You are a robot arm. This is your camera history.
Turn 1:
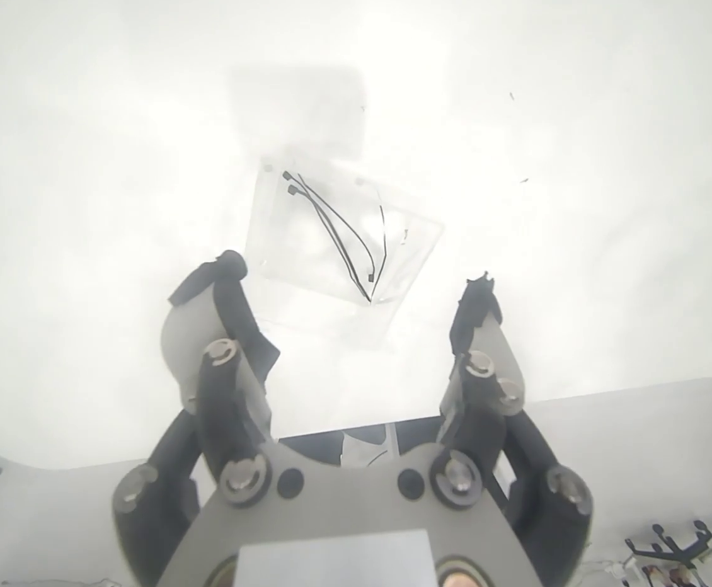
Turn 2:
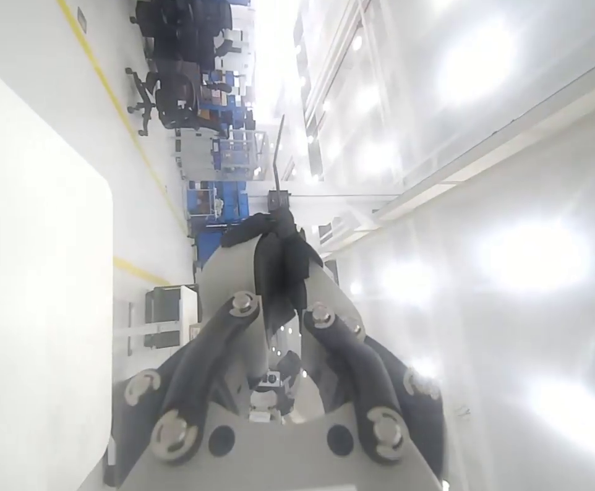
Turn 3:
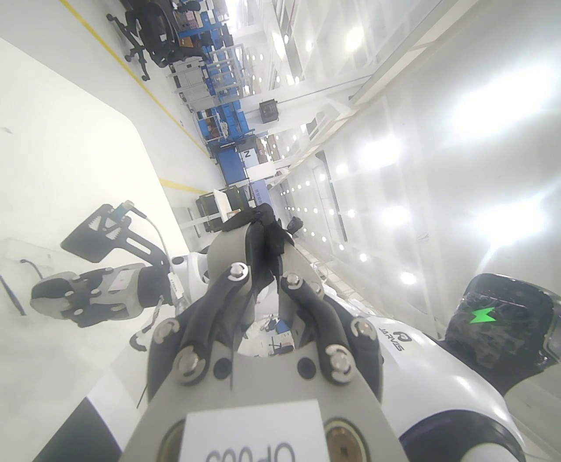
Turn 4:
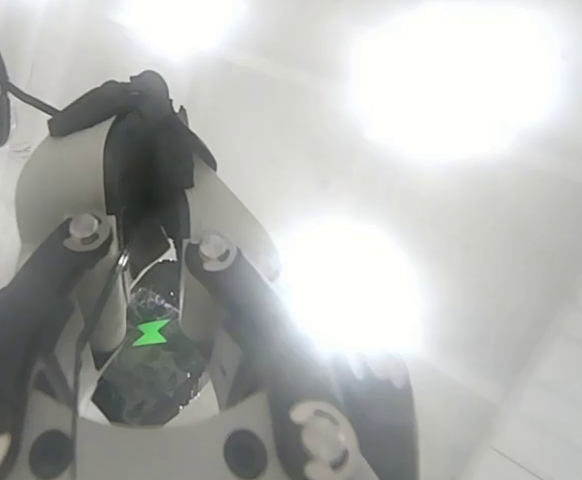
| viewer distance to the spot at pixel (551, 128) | 2353 mm |
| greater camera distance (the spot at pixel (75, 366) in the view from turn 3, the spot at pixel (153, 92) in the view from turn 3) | the spot at pixel (153, 92) in the view from turn 3 |
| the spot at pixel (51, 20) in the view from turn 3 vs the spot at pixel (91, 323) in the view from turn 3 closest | the spot at pixel (91, 323) in the view from turn 3 |
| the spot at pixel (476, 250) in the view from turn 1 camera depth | 193 mm |
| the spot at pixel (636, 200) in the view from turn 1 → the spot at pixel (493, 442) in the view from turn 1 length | 201 mm |
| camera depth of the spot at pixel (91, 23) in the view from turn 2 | 2058 mm |
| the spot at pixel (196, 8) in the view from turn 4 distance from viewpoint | 2601 mm |
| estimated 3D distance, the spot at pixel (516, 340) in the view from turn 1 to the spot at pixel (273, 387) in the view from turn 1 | 221 mm |
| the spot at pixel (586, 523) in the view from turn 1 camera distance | 67 mm |
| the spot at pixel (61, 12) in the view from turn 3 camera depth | 1568 mm |
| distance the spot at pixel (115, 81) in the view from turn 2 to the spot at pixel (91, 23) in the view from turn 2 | 468 mm |
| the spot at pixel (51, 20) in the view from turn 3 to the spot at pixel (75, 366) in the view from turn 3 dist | 2459 mm |
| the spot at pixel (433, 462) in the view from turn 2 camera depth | 60 mm |
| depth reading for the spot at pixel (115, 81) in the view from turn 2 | 2473 mm |
